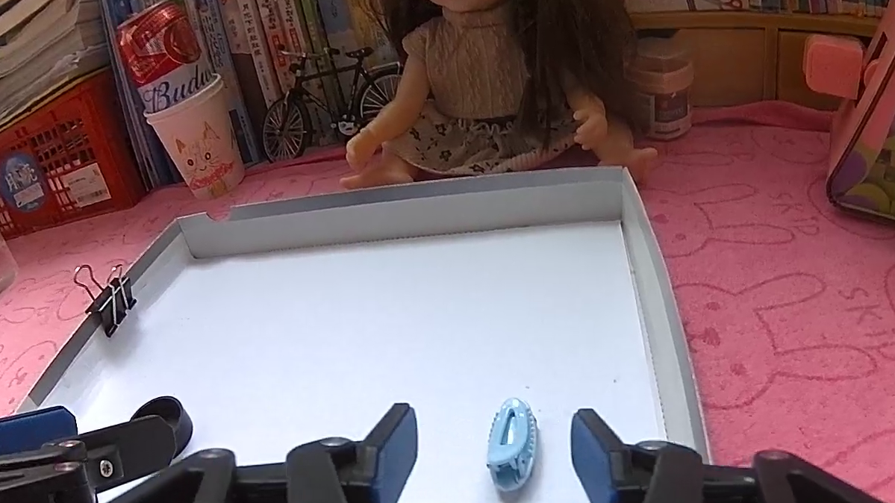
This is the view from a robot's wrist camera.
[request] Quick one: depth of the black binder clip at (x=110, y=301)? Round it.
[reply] ~27 cm
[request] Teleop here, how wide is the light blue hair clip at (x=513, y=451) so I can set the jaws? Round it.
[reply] ~2 cm
